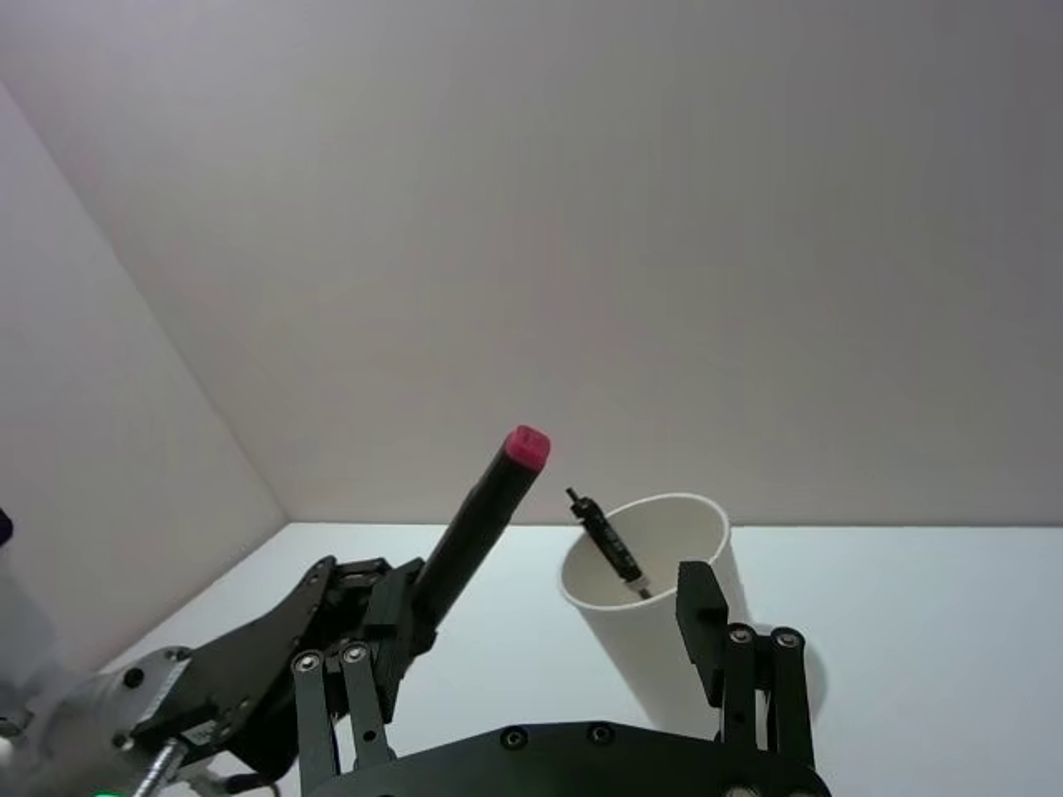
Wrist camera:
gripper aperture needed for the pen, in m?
0.015 meters
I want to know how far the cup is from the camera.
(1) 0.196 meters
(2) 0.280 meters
(2) 0.280 meters
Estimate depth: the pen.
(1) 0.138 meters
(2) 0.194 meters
(2) 0.194 meters
